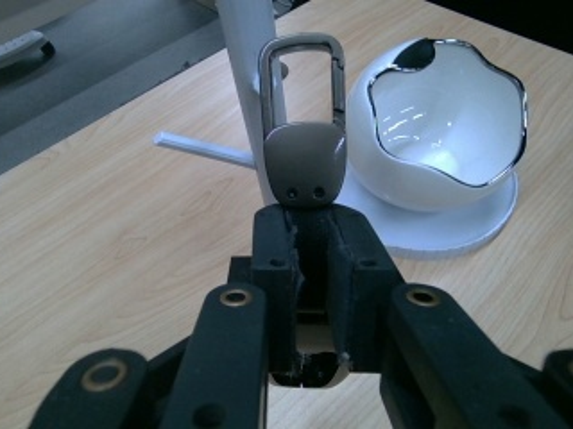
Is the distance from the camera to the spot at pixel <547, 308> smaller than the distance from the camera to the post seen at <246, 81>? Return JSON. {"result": false}
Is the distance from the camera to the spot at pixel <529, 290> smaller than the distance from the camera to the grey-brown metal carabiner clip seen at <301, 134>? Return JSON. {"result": false}
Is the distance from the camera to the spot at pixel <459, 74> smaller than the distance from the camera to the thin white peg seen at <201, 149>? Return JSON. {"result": false}
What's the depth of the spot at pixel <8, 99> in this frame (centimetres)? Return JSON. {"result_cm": 147.8}
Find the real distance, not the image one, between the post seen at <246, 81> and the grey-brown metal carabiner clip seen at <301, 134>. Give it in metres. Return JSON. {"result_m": 0.076}
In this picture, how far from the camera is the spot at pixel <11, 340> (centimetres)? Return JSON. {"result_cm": 29.5}
